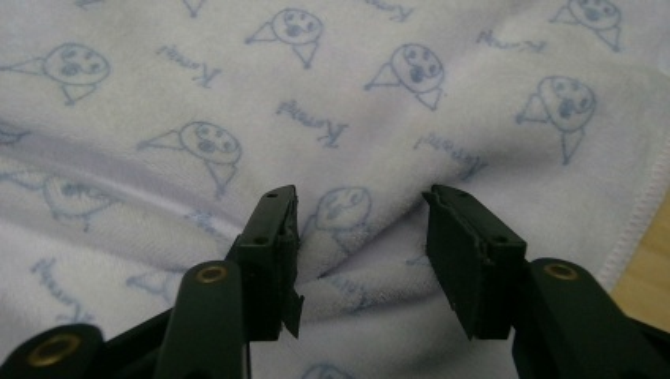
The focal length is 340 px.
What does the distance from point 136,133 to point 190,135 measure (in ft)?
0.062

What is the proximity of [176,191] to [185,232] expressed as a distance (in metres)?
0.016

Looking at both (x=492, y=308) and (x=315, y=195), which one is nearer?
(x=492, y=308)

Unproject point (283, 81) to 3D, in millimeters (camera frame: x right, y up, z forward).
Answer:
(-21, 44, 140)

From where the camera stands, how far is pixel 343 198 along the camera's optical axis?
0.117 m

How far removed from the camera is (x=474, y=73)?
0.443 feet

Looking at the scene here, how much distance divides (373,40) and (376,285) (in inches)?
3.99

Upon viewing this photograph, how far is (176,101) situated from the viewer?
0.440ft

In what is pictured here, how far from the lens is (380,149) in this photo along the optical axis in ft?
0.415

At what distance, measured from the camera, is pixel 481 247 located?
72 millimetres

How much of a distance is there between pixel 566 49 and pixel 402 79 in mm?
69

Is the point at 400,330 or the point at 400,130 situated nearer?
the point at 400,330

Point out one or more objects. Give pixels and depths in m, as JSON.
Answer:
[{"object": "cloth", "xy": [332, 95], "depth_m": 0.137}]

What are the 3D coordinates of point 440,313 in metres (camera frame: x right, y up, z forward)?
(0.032, -0.037, 0.102)

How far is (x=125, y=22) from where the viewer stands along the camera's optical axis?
5.93 inches

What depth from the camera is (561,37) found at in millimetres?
144

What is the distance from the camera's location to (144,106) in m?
0.131

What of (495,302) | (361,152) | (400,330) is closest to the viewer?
(495,302)
